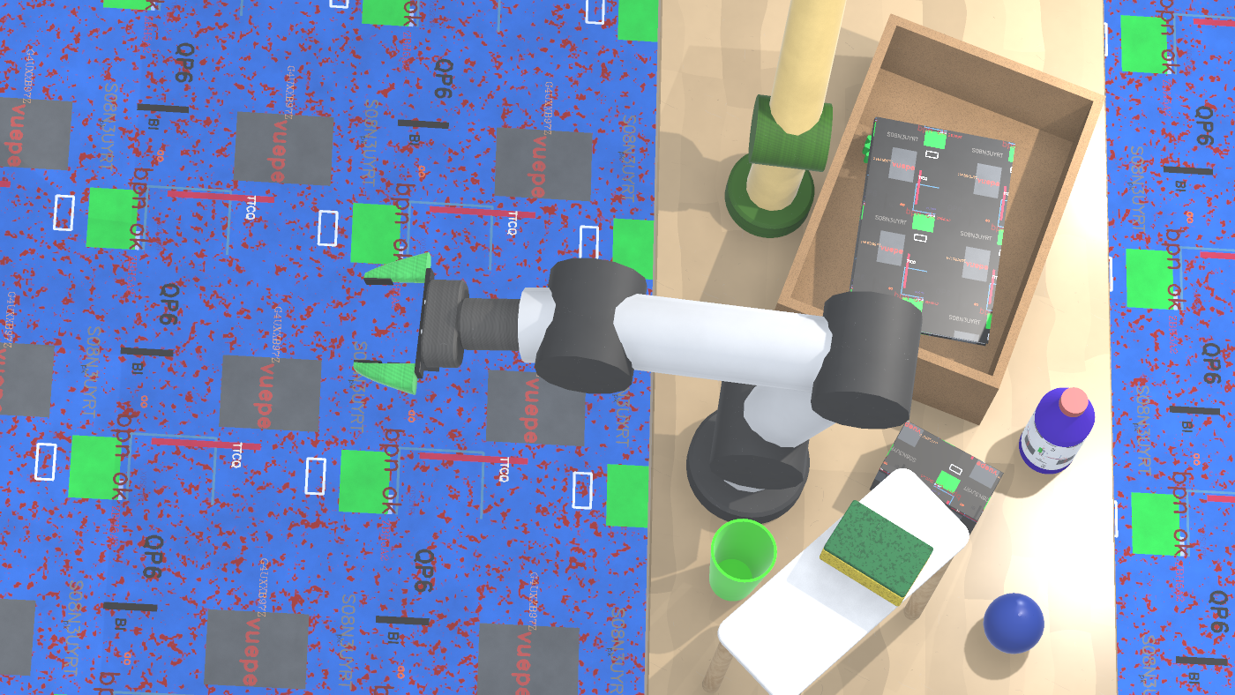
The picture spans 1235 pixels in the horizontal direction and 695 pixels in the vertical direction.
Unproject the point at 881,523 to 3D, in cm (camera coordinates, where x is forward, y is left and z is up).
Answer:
(441.8, -27.4, -18.3)

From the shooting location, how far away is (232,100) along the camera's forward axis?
564.6 cm

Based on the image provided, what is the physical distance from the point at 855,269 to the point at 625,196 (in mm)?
951

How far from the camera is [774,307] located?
4.790m

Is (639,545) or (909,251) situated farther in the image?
(639,545)

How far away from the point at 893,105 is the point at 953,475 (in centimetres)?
48.0

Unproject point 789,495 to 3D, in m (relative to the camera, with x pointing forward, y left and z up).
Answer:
(4.676, -0.189, -0.162)

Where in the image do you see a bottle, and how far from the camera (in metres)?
(1057, 429), 4.645 metres

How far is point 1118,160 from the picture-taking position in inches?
226.21

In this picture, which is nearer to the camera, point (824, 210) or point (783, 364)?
point (783, 364)

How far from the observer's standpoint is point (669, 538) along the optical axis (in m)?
4.681

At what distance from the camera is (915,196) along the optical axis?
477.3cm

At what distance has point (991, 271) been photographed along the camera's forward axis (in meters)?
4.767

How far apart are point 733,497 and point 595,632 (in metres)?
0.810

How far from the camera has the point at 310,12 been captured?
18.709 feet

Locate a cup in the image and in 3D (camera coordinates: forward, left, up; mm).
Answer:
(740, 558), at (4671, -135, -232)

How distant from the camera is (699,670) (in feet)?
15.193

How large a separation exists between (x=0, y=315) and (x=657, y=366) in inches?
54.89

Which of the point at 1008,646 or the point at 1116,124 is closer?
the point at 1008,646
